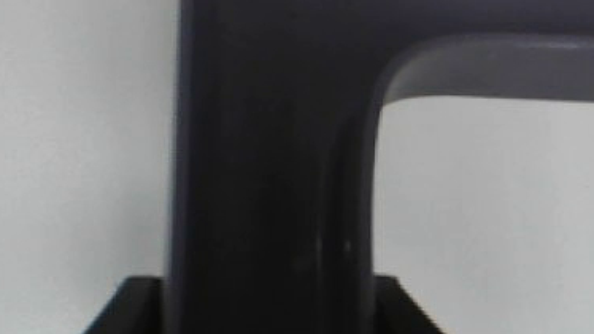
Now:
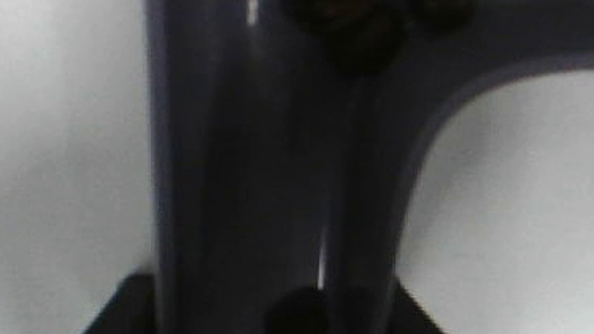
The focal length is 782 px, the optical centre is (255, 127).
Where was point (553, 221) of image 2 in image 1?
hidden
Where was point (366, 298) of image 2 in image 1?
on the gripper
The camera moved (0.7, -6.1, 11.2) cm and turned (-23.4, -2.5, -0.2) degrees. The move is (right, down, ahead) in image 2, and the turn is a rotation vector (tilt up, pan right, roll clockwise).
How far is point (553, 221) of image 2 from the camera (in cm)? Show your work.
Same point in image 1: hidden, so can't triangulate
Depth ≈ 11.8 cm
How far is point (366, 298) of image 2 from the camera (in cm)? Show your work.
Same point in image 1: it moves with the camera, so can't triangulate
Depth ≈ 11.3 cm
